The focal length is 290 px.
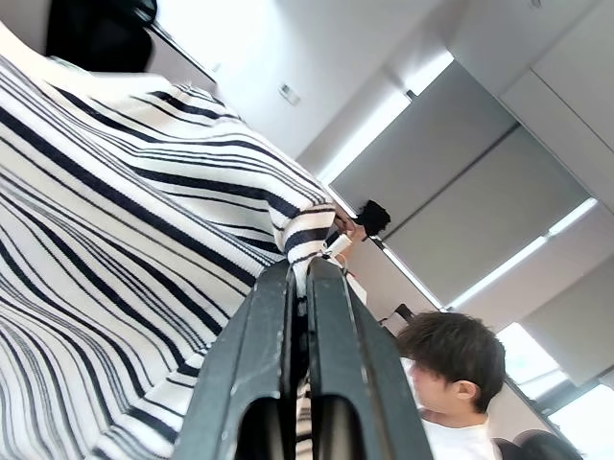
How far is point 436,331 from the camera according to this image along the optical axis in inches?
27.28

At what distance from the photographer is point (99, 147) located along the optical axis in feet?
0.39

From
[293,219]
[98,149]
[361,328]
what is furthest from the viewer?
[98,149]

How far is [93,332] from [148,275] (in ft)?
0.14

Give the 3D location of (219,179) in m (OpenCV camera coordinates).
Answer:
(-0.032, -0.024, 0.108)

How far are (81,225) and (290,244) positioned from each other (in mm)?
90

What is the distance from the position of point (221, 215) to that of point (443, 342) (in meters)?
0.71

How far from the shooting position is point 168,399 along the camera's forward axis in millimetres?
107

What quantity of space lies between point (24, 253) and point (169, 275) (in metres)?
0.07

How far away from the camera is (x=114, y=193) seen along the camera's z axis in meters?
0.11

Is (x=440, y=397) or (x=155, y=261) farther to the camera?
(x=440, y=397)

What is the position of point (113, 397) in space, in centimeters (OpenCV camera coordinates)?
(-7.9, 6.3, 12.0)

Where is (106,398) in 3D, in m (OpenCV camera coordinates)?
(-0.083, 0.064, 0.121)

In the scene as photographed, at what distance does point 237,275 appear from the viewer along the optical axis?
10.7cm

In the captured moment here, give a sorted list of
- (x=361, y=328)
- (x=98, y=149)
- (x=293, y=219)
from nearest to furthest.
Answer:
1. (x=361, y=328)
2. (x=293, y=219)
3. (x=98, y=149)

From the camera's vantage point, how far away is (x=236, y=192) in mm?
105

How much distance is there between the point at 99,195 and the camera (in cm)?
11.4

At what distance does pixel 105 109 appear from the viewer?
126 mm

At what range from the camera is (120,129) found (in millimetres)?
125

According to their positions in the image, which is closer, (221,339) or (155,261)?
(221,339)

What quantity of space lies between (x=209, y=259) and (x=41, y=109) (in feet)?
0.31

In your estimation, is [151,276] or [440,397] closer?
[151,276]

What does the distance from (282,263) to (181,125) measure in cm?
8.4
